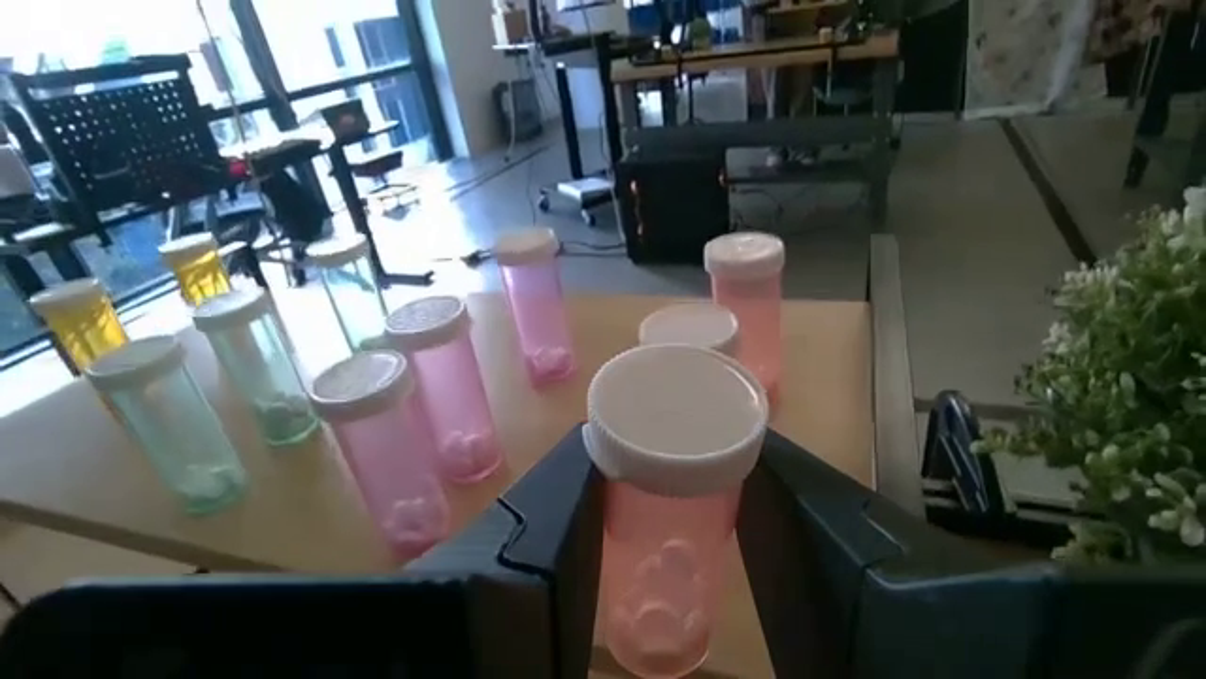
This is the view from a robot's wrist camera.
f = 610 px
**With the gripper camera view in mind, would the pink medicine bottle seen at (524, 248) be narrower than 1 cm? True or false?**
False.

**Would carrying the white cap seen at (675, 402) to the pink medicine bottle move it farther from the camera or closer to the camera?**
farther

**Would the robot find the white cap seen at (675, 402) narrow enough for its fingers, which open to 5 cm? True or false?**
True.

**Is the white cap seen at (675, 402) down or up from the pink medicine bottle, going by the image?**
down

